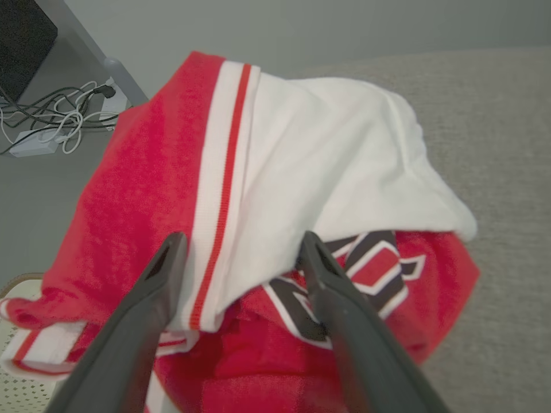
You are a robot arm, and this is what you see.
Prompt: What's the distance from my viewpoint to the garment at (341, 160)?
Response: about 11.1 centimetres

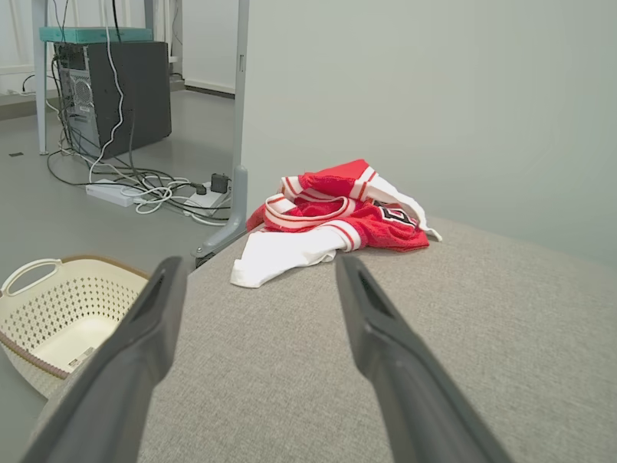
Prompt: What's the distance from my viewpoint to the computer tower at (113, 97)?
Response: about 152.0 centimetres

